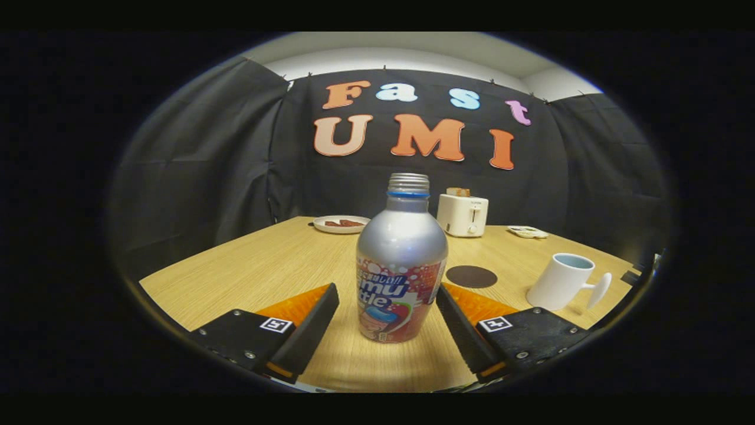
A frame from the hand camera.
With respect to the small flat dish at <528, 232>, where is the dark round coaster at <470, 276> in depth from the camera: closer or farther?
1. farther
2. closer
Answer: 2
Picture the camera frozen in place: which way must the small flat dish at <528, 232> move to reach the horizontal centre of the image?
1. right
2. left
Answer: 2
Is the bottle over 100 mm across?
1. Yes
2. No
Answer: 2
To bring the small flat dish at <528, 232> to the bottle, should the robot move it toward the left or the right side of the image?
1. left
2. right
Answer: 1
